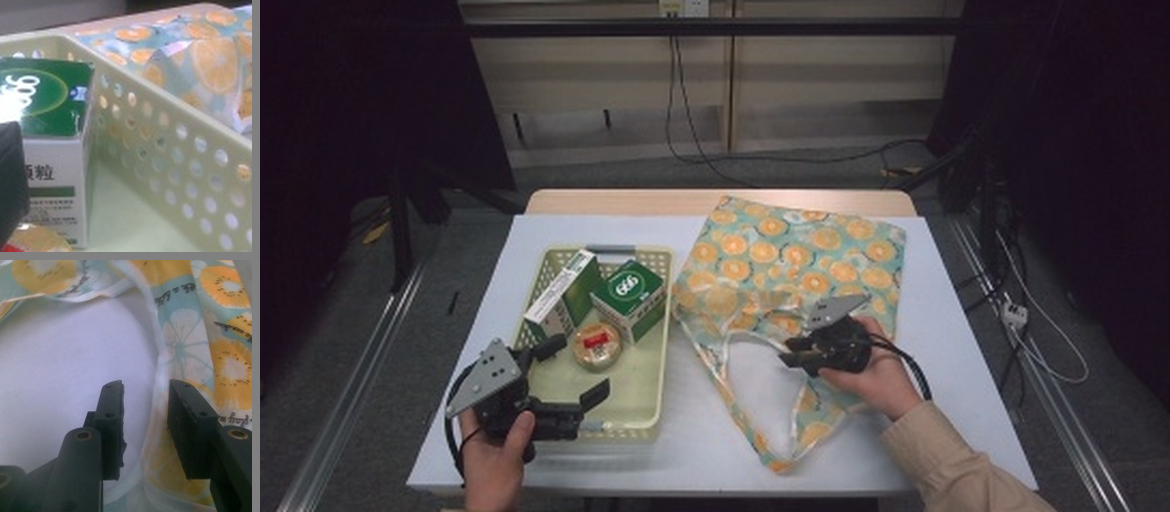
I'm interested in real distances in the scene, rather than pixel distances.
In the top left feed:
**I'm wondering how far pixel (82, 165) is from pixel (192, 245). A rough figure will do. Reply in plain English.**
That's roughly 3 inches.

**Which is further off, pixel (120, 107) or pixel (82, 165)? Reply in plain English.**
Pixel (120, 107) is deeper.

**Guess how far pixel (203, 175) is from the lens. A rough figure will do. Reply in plain English.**
Depth: 9 inches.

**Estimate the real-world distance between pixel (93, 230) and pixel (203, 175). A rough figure will do. Reply in plain English.**
Around 3 inches.

**Looking at this photo, what's the depth of pixel (93, 230)? A rough figure will do. Reply in plain English.**
10 inches, roughly.

